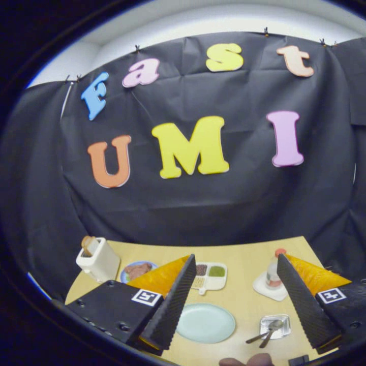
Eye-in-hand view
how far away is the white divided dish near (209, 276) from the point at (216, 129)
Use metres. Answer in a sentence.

Measured point to point, the point at (216, 129) and the white divided dish near (209, 276) are 0.725 m apart.

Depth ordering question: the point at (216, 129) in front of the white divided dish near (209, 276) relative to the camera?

Nope.

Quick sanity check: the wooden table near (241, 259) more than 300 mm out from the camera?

Yep.

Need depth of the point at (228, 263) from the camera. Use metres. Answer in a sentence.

Relative to the camera, the point at (228, 263) sits at a depth of 0.578 m.

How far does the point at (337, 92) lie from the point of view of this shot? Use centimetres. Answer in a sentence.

In camera coordinates, the point at (337, 92) has a depth of 44.4 cm.

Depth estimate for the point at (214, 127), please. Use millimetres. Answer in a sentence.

The distance from the camera to the point at (214, 127) is 724 mm.

